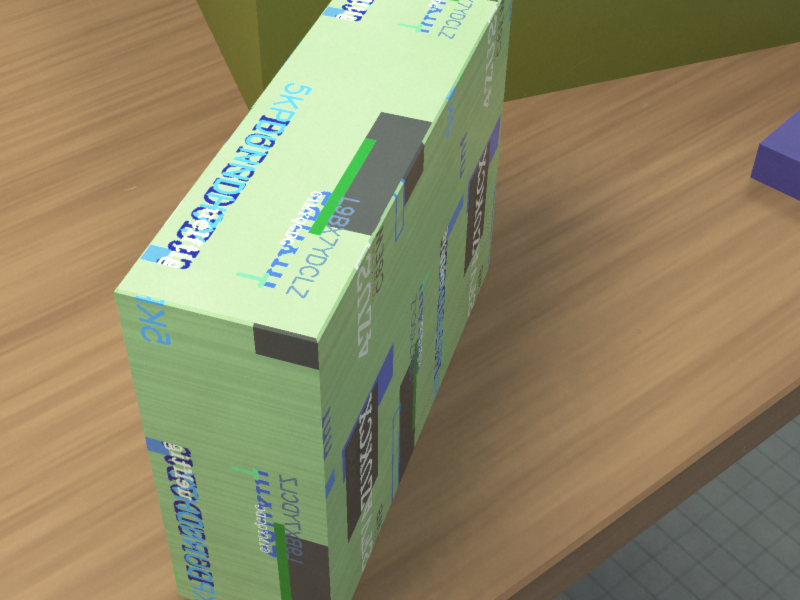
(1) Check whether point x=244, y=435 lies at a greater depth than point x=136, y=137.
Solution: no
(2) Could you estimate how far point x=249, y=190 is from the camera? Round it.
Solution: 34 cm
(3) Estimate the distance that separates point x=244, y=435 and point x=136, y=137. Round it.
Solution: 32 cm
